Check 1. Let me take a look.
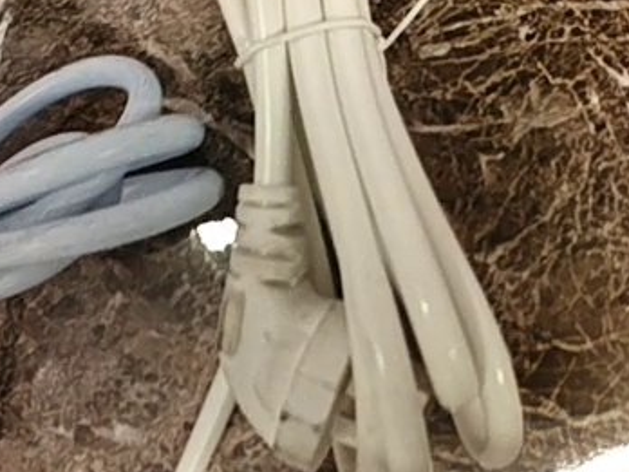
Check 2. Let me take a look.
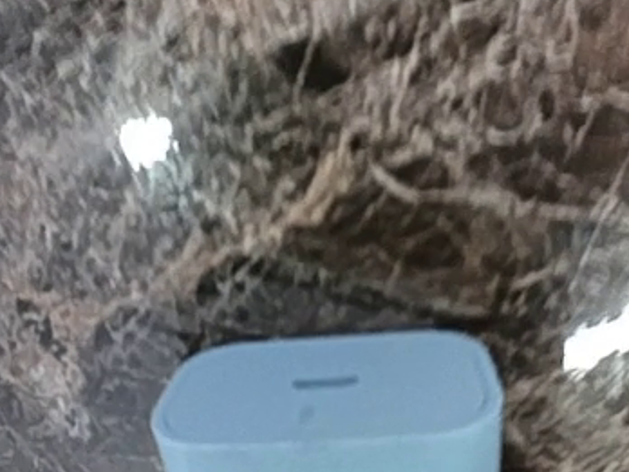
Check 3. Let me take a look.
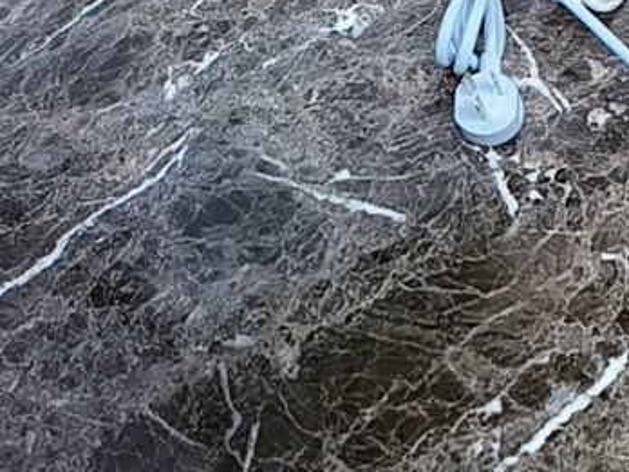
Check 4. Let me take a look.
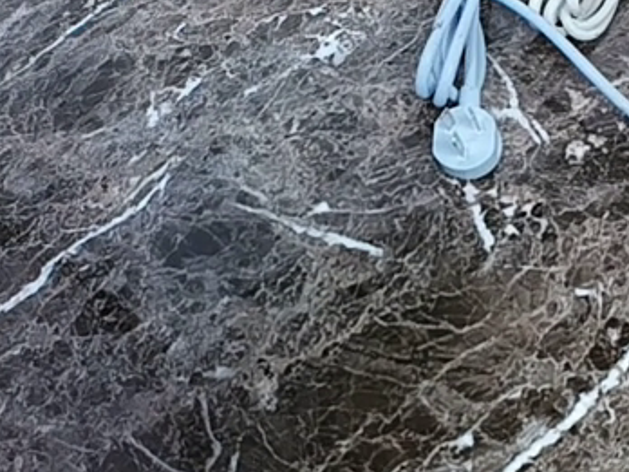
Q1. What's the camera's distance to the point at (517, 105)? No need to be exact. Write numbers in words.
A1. Thirty-four centimetres.

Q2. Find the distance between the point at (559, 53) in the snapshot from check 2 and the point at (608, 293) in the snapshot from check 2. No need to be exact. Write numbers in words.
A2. Four centimetres.

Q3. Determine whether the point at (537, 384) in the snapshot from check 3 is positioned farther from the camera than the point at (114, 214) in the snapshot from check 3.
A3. No.

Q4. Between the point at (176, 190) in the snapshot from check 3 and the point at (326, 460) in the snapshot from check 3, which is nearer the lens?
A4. The point at (326, 460) in the snapshot from check 3.

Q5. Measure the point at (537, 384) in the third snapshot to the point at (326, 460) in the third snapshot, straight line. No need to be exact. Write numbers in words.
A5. Ten centimetres.

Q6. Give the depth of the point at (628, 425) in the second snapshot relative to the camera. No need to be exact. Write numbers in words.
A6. Nine centimetres.

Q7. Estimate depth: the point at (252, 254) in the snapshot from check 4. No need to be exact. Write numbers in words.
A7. Thirty-two centimetres.

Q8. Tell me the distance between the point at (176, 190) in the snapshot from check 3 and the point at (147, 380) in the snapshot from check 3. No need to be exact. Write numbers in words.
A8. Eleven centimetres.

